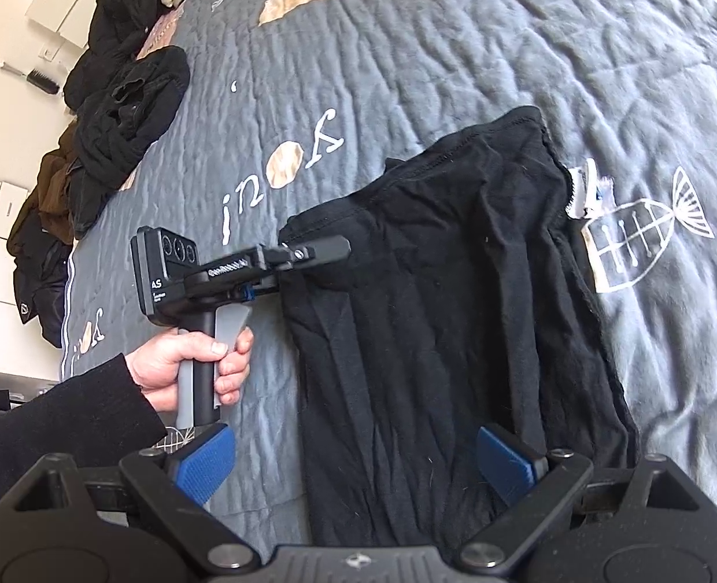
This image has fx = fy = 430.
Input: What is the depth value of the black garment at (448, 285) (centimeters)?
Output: around 31.1 centimeters
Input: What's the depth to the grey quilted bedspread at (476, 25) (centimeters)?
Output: around 37.9 centimeters
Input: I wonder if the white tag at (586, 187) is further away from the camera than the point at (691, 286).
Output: yep
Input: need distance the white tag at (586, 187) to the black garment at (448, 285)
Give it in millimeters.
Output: around 132 millimeters
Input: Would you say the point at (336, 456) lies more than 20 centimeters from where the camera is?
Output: yep
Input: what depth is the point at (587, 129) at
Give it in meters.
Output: around 0.292 meters
